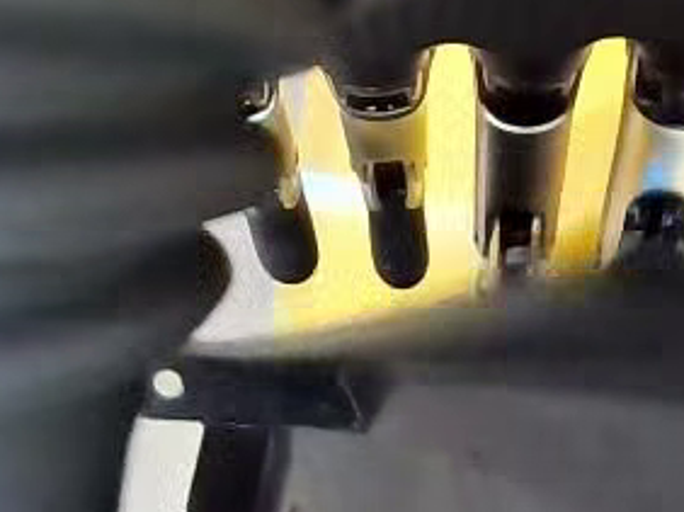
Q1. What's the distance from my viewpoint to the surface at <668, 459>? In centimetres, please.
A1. Approx. 12.7cm

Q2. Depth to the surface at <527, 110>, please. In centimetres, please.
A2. Approx. 11.1cm

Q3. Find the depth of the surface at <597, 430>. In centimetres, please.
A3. Approx. 13.8cm

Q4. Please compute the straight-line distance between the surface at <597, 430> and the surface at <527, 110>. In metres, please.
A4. Approx. 0.064m

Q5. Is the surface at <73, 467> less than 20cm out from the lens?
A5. Yes

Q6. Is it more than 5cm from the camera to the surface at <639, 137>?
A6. Yes

